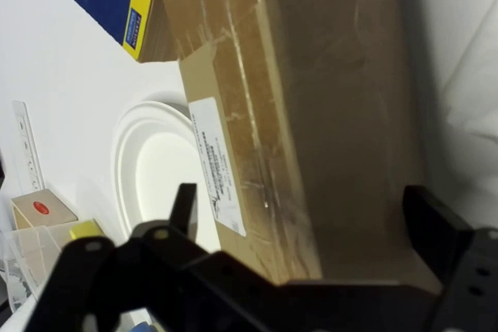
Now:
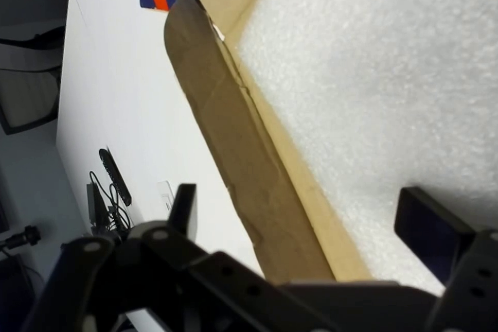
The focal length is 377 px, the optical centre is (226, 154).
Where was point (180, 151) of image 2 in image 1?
[40, 82]
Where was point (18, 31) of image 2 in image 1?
out of view
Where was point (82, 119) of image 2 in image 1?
out of view
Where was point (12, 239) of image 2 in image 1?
out of view
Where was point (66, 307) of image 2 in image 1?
on the gripper
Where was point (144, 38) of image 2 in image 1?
out of view
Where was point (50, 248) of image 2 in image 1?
out of view
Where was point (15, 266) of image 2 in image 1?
out of view
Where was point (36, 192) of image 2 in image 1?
out of view
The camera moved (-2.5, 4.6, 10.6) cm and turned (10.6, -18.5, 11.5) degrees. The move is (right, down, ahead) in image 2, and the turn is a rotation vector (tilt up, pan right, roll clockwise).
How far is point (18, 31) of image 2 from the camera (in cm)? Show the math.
Match in image 1: out of view, so can't triangulate
Depth ≈ 298.0 cm
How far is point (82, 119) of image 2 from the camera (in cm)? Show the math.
Match in image 1: out of view, so can't triangulate
Depth ≈ 130.0 cm
